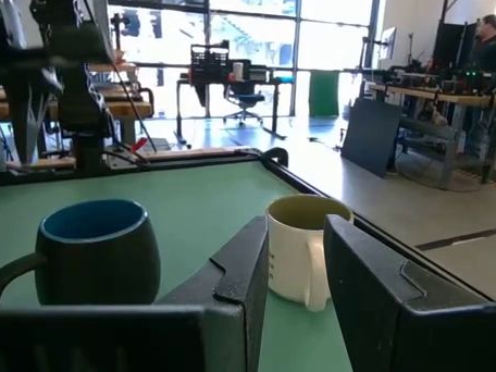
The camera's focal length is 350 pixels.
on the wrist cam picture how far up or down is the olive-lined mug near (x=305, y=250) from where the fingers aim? 13.5 cm down
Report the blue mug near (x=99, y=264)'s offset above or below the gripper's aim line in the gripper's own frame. 9.7 cm down
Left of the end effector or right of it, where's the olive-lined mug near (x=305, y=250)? Right
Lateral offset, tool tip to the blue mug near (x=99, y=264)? 13.7 cm to the left
